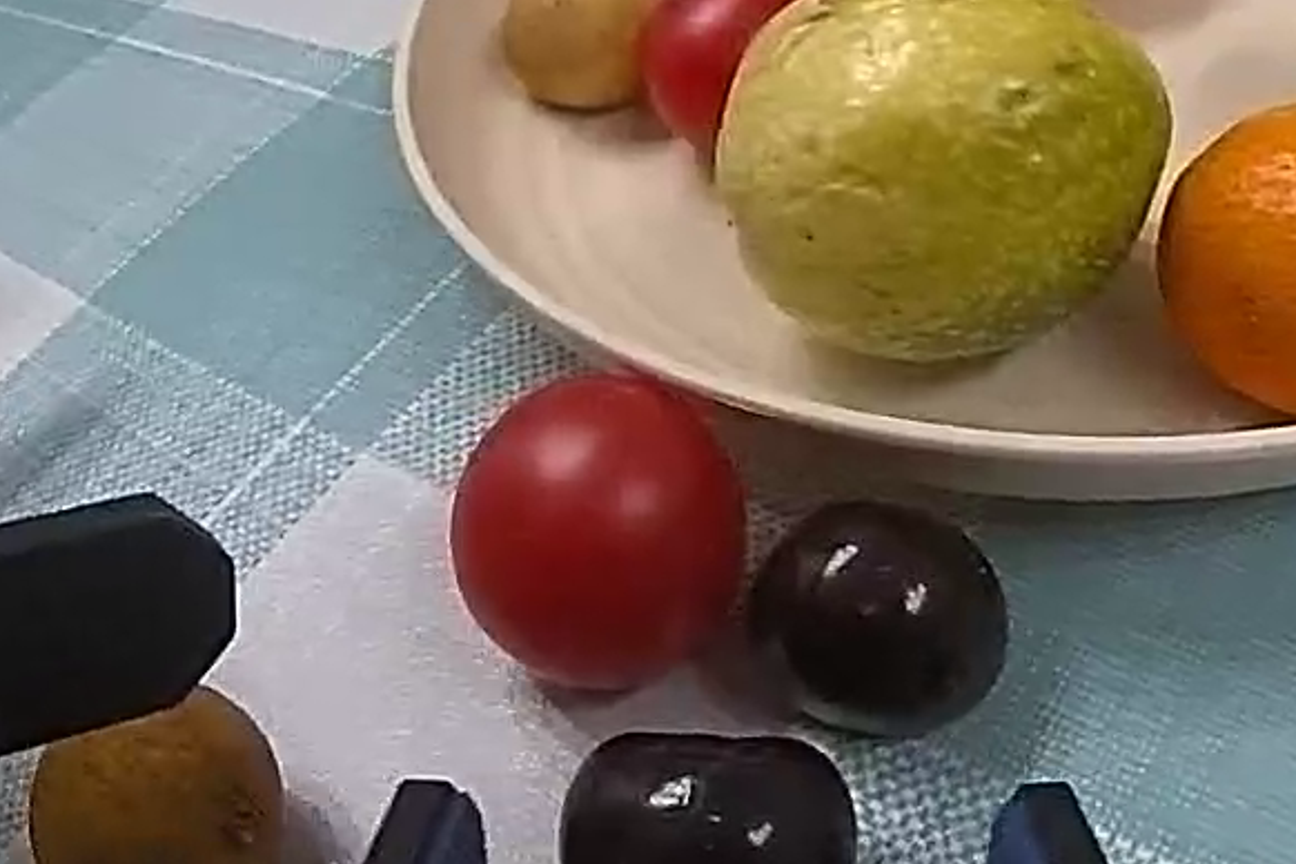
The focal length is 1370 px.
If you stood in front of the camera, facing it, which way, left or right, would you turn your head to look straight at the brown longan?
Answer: right
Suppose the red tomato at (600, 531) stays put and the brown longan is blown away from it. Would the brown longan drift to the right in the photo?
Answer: no
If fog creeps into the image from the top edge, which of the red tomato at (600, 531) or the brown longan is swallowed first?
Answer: the red tomato
